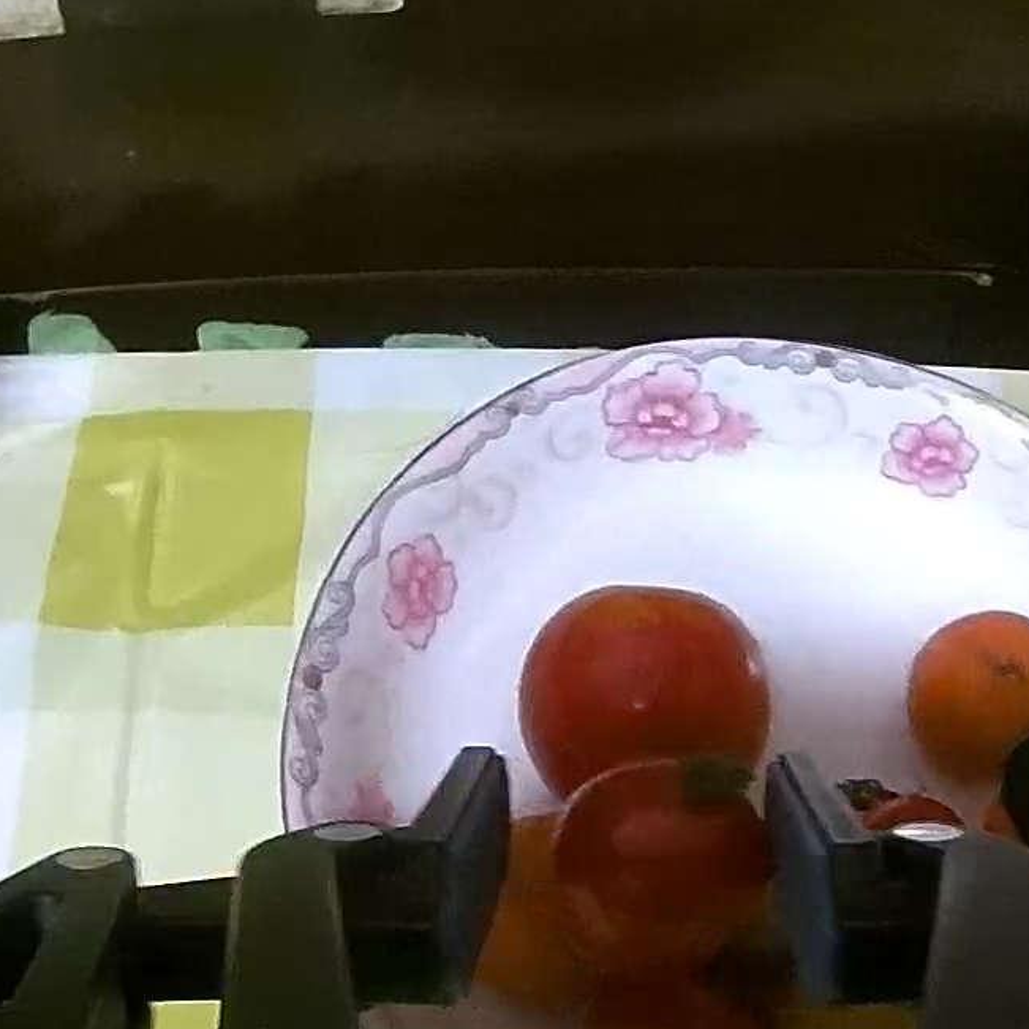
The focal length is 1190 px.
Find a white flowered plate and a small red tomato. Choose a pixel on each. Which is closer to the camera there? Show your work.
White flowered plate: at (846, 498), depth ≈ 25.5 cm
Small red tomato: at (626, 677), depth ≈ 18.8 cm
Depths: 18.8 < 25.5
Closer: small red tomato
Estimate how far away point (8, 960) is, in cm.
8.1
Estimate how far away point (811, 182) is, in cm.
31.0
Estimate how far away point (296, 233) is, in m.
0.290
